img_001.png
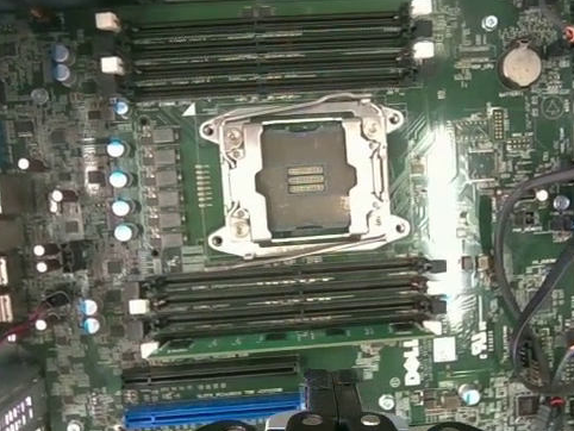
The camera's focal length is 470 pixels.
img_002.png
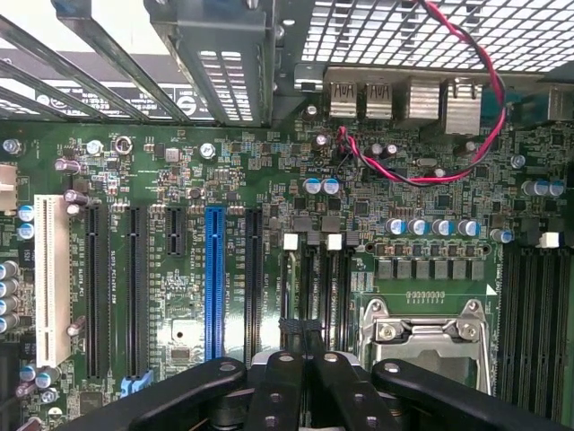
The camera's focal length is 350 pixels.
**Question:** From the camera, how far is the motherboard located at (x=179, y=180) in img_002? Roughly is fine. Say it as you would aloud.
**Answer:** one hundred eighty-six millimetres

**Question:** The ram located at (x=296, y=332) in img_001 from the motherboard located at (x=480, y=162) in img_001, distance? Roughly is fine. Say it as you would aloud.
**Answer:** one hundred twenty-nine millimetres

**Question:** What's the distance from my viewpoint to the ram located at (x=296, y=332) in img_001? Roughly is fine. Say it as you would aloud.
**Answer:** two hundred thirty-two millimetres

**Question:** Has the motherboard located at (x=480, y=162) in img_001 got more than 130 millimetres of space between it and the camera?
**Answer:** yes

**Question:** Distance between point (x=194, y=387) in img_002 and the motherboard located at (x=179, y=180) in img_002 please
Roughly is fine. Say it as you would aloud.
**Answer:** one hundred twenty-one millimetres

